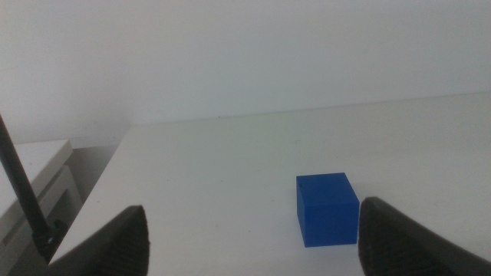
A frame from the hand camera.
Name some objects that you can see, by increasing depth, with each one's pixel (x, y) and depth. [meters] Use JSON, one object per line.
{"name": "blue cube", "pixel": [327, 205], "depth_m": 0.324}
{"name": "black metal pole", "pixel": [47, 240], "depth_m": 0.442}
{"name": "white cabinet", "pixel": [53, 183], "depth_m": 0.580}

